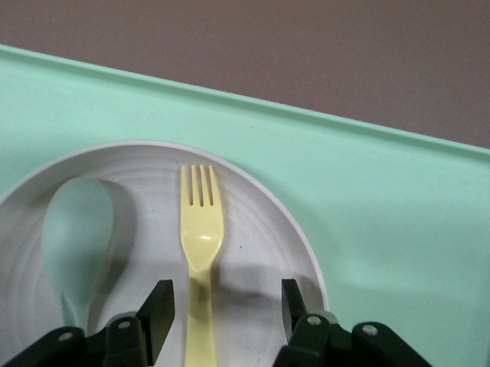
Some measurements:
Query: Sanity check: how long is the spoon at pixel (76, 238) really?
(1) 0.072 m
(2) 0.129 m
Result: 1
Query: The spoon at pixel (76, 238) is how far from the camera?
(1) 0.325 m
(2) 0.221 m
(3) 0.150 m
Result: 3
